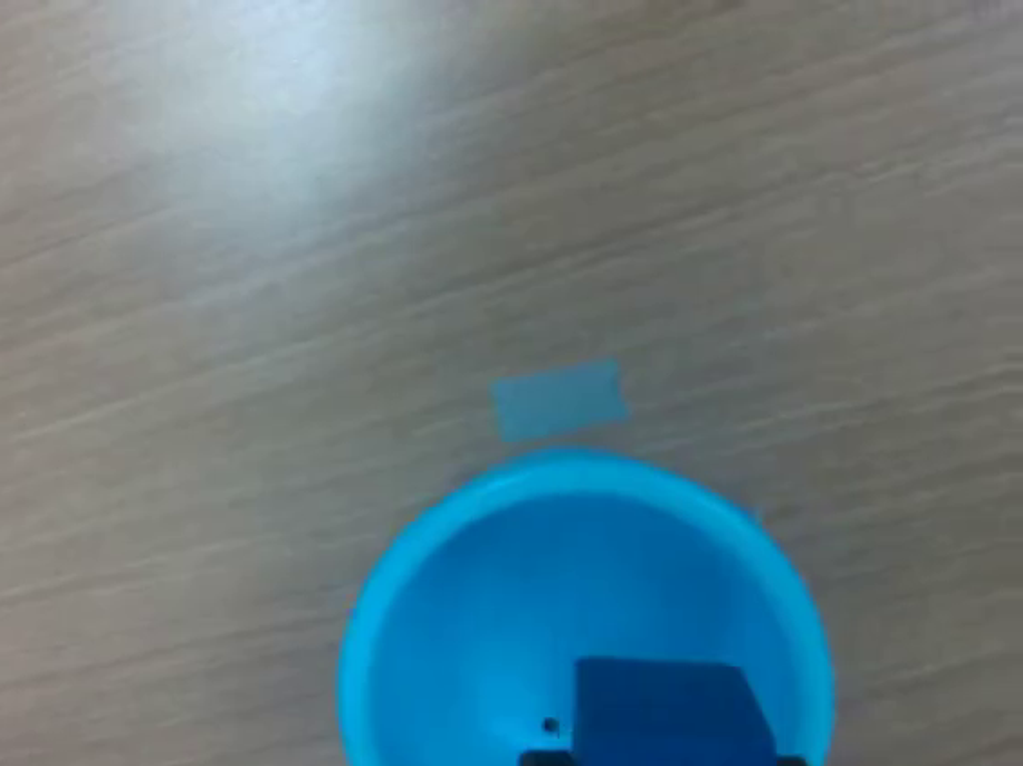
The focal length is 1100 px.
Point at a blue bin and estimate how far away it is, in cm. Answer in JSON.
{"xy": [565, 556], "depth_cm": 29.1}
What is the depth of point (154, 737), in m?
0.315
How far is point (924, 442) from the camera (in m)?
0.285
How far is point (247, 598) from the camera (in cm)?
30.7
